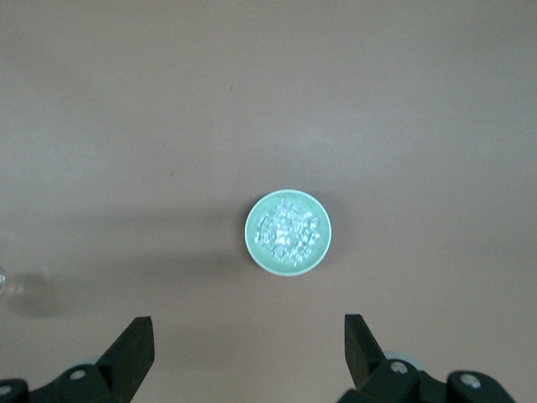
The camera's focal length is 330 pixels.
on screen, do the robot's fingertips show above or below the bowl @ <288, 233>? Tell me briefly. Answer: The robot's fingertips appear below the bowl @ <288, 233> in the shot.
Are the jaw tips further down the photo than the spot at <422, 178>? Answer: Yes.
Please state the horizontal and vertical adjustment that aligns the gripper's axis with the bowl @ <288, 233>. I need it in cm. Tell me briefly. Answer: It's 4.4 cm to the right and 3.4 cm down.
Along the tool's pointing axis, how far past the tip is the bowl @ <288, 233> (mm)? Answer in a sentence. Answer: Only counting the approach direction, the bowl @ <288, 233> is forward of the fingertip plane by 370 mm.
